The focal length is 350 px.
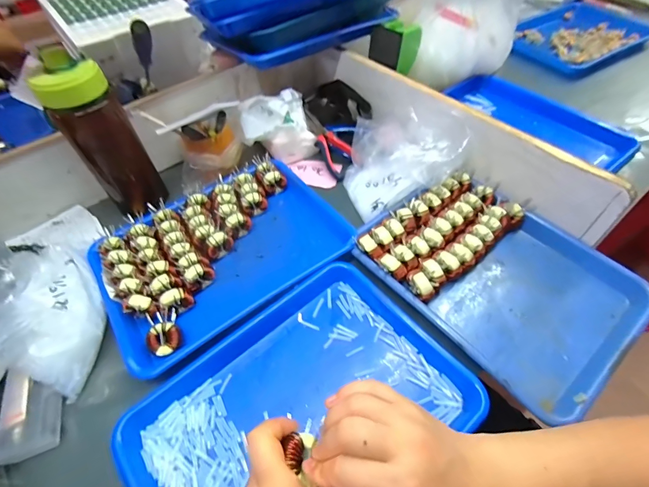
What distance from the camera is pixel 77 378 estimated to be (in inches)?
15.88

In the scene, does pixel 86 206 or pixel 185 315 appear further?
pixel 86 206

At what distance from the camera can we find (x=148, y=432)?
372 mm

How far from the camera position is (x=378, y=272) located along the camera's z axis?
460 millimetres

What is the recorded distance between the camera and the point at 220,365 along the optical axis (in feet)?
1.39

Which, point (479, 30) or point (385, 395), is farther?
point (479, 30)

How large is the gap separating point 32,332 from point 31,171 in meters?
0.27

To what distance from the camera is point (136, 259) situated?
478mm

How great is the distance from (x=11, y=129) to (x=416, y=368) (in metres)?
1.00

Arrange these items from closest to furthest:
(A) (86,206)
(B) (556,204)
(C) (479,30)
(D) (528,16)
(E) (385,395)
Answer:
(E) (385,395) < (B) (556,204) < (A) (86,206) < (C) (479,30) < (D) (528,16)

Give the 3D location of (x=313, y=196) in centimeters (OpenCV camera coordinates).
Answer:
(-1.8, -7.4, 54.9)

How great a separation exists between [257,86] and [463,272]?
1.652ft

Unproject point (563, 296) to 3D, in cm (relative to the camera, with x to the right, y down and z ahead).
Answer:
(31.7, 7.0, 45.6)

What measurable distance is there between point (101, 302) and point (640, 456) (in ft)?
1.84

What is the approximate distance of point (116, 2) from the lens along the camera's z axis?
30.68 inches

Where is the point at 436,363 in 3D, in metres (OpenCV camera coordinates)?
(0.130, 0.140, 0.401)

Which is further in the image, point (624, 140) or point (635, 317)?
point (624, 140)

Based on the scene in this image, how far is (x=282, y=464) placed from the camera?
9.61 inches

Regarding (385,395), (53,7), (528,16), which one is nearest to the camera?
(385,395)

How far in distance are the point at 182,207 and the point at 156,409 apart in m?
0.28

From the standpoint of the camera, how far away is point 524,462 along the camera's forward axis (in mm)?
248

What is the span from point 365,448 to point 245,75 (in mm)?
627

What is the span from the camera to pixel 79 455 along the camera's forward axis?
0.38 m
